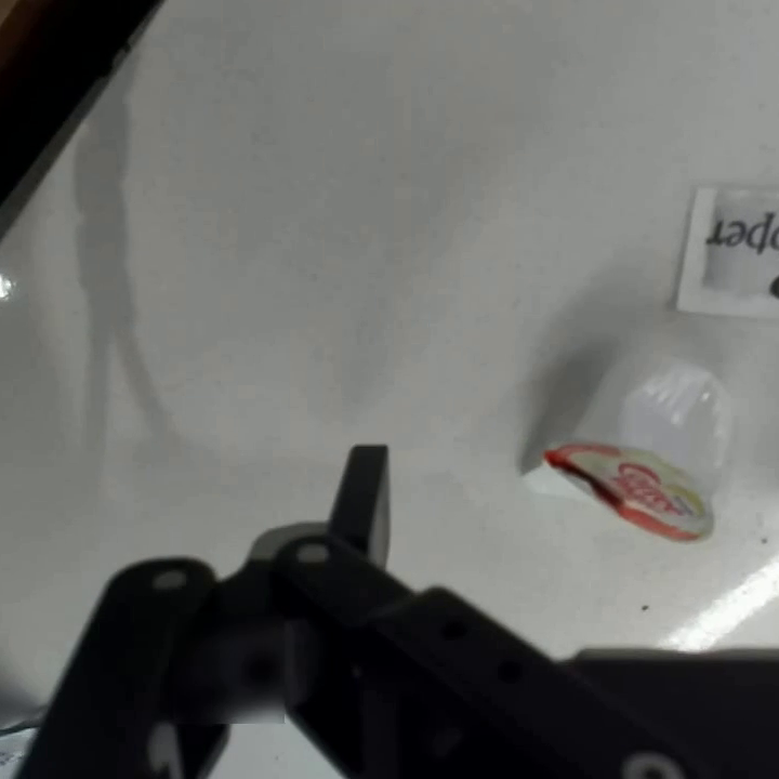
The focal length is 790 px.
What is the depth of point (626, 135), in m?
0.16
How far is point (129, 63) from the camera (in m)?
0.17
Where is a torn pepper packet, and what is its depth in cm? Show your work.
Position in the image: (754, 255)
Endpoints: (751, 318), (756, 187)
Size in the image = √((756 - 751)² + (318 - 187)²) = 131 px
True size ≈ 2.6 cm
Distance = focal length × true size / size in the image = 790 × 2.6 / 131 = 15.7 cm
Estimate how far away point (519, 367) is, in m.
0.18
